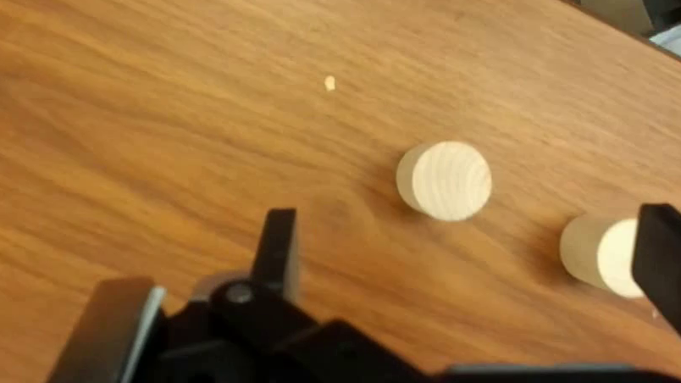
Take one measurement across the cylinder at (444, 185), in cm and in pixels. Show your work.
Physical size ~ 3.0 cm
Endpoints: (440, 142), (448, 221)
Size in pixels = sqrt((448 - 440)**2 + (221 - 142)**2) = 79 px
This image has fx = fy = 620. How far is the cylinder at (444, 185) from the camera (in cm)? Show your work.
Distance from the camera = focal length * physical size / size in pixels = 620 * 3.0 / 79 = 23.5 cm
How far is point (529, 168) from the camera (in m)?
0.27
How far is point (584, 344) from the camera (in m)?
0.27
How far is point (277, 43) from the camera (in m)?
0.25
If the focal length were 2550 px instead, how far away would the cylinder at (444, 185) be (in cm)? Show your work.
Distance from the camera = focal length * physical size / size in pixels = 2550 * 3.0 / 79 = 96.8 cm
